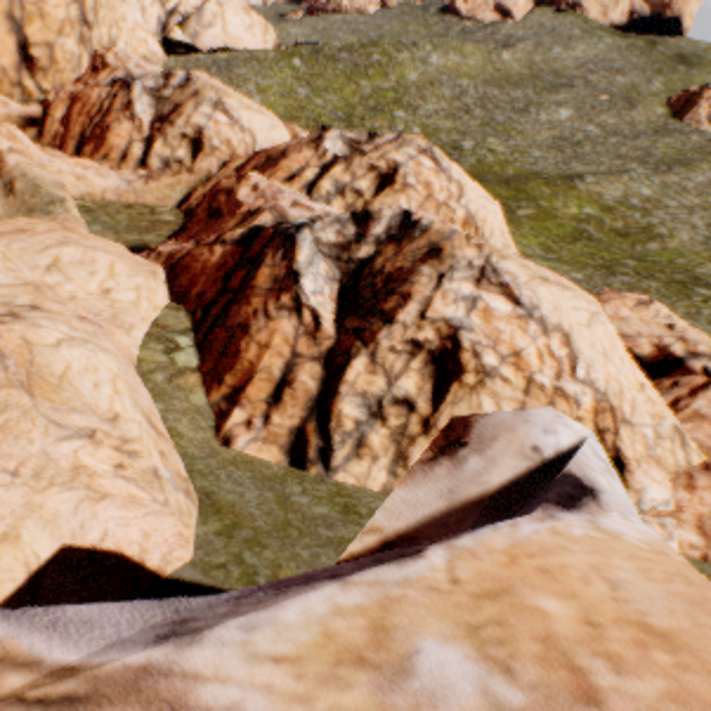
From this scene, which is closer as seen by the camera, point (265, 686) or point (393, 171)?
point (265, 686)

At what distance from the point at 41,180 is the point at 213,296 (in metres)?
14.8

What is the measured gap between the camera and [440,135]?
72.5 meters

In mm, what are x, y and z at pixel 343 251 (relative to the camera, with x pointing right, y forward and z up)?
(-360, 22270, 2968)

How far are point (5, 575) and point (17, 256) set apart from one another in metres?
12.9

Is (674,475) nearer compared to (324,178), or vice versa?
(674,475)

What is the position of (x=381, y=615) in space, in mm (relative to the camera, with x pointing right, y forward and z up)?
(147, 4230, -1492)

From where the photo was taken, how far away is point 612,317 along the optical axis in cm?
2746

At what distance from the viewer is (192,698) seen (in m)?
3.37

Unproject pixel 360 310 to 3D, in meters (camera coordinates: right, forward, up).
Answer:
(0.11, 20.26, 1.15)

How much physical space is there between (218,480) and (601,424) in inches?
380

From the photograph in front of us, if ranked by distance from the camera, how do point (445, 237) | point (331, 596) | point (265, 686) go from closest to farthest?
1. point (265, 686)
2. point (331, 596)
3. point (445, 237)

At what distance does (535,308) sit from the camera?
65.2ft

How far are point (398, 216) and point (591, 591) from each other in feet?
62.2

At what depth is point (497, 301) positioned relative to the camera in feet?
64.8

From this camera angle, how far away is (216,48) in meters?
80.5

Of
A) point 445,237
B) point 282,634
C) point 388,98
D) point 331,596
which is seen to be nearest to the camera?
point 282,634

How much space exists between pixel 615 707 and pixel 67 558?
10.5 m

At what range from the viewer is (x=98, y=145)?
149 feet

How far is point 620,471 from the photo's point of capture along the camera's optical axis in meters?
19.1

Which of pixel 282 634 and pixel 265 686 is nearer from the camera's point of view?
pixel 265 686

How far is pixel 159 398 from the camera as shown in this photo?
19.3 m

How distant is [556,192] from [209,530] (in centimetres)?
4887
